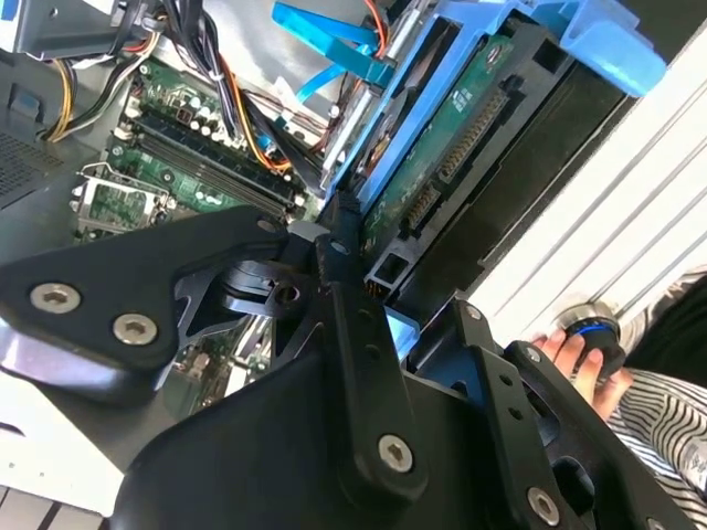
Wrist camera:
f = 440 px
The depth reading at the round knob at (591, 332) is 44 centimetres.
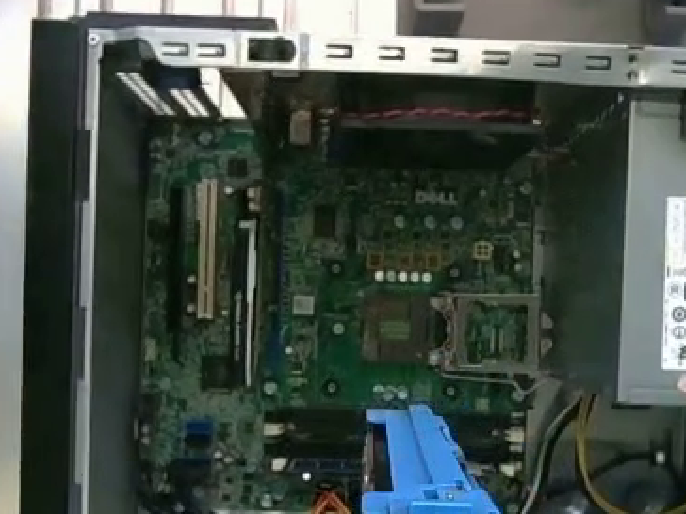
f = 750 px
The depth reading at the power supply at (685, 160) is 33 centimetres.
